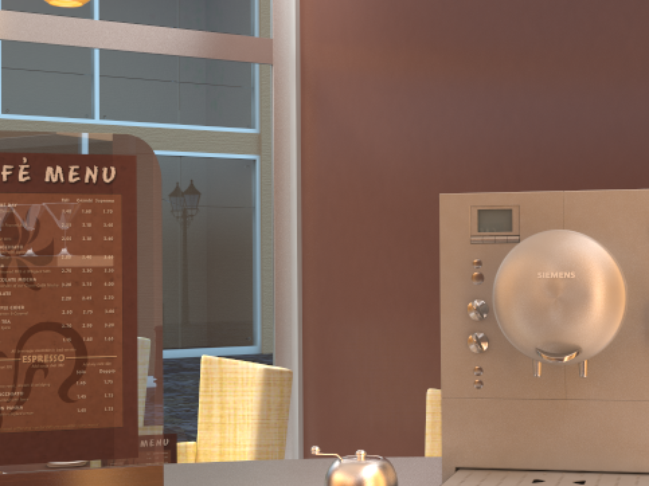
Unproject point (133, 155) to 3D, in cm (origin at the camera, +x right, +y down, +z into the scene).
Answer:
(-21, -10, 137)

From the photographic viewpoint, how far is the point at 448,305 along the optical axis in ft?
4.21

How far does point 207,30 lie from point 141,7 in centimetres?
37

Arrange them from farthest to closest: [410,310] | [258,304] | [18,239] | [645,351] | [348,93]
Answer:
1. [258,304]
2. [348,93]
3. [410,310]
4. [18,239]
5. [645,351]

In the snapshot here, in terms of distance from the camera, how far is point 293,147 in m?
6.67

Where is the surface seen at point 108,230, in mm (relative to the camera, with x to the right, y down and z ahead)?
(-241, -14, 1365)

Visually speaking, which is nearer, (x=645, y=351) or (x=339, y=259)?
(x=645, y=351)

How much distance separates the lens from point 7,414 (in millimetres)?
1336

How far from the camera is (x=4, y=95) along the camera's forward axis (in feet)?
19.7

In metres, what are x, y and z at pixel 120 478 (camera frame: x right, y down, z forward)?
(-0.23, 0.26, 1.36)

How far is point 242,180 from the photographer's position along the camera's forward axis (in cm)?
659

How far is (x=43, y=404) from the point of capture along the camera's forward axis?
134 centimetres

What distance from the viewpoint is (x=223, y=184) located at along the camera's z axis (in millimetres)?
6532

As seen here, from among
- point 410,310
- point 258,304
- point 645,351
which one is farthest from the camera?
point 258,304

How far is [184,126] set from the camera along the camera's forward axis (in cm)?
644

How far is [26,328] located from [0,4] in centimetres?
500

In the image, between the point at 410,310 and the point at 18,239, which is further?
the point at 410,310

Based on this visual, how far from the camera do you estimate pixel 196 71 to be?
255 inches

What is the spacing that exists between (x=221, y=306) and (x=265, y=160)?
0.85 metres

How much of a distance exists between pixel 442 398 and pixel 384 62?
4.67 meters

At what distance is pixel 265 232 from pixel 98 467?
208 inches

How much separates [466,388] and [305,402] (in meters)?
5.37

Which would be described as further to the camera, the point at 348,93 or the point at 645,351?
the point at 348,93
